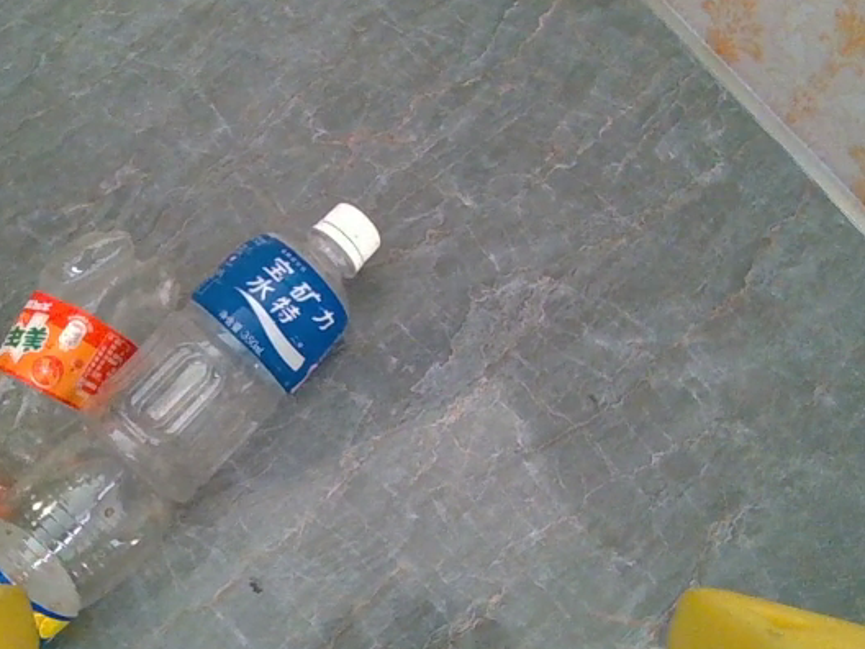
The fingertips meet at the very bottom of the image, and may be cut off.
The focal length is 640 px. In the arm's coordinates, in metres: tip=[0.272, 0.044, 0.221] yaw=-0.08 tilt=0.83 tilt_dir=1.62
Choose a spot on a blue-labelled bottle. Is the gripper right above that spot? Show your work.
Blue-labelled bottle: at (249, 335)
Going straight down, the gripper lands at: (419, 618)
Gap right in the picture ≈ -0.066 m
Gap up in the picture ≈ 0.116 m
Picture right, in the arm's axes = (cos(yaw), sin(yaw)) = (cos(-0.08), sin(-0.08)) = (0.997, -0.080)
Picture up, in the arm's axes = (-sin(yaw), cos(yaw)) = (0.080, 0.997)
Move = gap right × picture right + gap up × picture up = -0.066 × (0.997, -0.080) + 0.116 × (0.080, 0.997) = (-0.057, 0.121) m
New position = tip + move = (0.272, 0.044) + (-0.057, 0.121) = (0.215, 0.165) m
Length of the move = √((-0.057)² + 0.121²) = 0.134 m
Lined up (within 0.02 m)? 0.134 ≥ 0.02, so no
